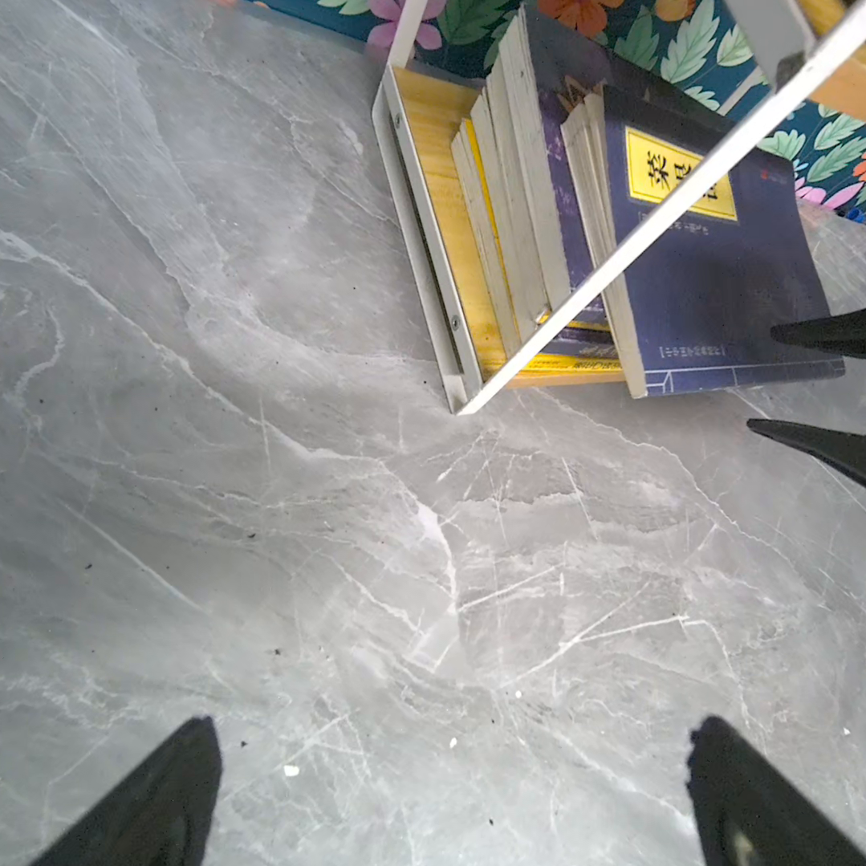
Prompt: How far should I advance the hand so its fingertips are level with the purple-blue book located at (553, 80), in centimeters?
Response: 25.3 centimeters

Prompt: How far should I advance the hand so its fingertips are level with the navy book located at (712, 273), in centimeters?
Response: 22.4 centimeters

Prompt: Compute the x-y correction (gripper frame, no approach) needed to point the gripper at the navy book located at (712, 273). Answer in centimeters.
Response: right: 13.5 centimeters, then up: 3.6 centimeters

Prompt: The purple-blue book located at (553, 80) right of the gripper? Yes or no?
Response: yes

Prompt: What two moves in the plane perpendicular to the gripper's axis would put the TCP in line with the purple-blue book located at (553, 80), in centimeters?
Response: right: 5.1 centimeters, then up: 11.9 centimeters

